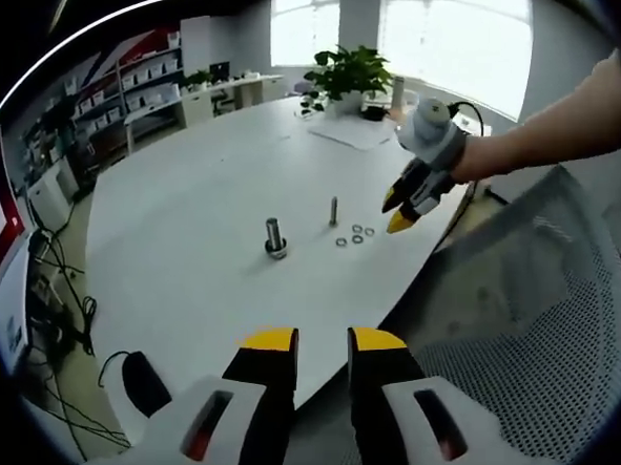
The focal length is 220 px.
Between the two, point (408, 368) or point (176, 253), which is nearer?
point (408, 368)

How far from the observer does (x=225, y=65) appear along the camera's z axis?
2864 millimetres

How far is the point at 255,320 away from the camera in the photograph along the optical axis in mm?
279

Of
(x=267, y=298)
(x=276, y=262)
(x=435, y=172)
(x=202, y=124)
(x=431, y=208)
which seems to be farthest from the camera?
(x=202, y=124)

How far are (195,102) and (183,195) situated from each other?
2.74 meters

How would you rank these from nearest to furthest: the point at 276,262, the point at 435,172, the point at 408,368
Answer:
the point at 408,368, the point at 435,172, the point at 276,262

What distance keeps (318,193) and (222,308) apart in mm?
307

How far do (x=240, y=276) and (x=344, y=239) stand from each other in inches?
7.27

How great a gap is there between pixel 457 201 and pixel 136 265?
742mm

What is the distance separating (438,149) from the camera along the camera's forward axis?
8.50 inches

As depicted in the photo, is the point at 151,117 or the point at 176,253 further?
the point at 151,117

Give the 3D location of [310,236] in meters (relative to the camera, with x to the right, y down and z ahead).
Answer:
(0.000, 0.007, 0.388)

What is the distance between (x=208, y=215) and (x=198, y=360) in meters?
0.29

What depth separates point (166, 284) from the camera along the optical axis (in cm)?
31.2

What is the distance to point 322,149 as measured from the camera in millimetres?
645

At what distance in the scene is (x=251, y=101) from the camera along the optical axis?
10.530 ft

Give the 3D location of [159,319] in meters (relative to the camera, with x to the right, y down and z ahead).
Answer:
(-0.236, 0.135, 0.267)

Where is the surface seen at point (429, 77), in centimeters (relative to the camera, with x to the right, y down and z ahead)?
(140.0, -186.3, 188.9)

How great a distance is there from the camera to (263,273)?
335 millimetres

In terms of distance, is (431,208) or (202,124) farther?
(202,124)

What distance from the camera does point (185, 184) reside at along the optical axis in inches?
20.90

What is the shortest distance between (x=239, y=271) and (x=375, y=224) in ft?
0.85

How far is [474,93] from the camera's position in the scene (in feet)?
5.28
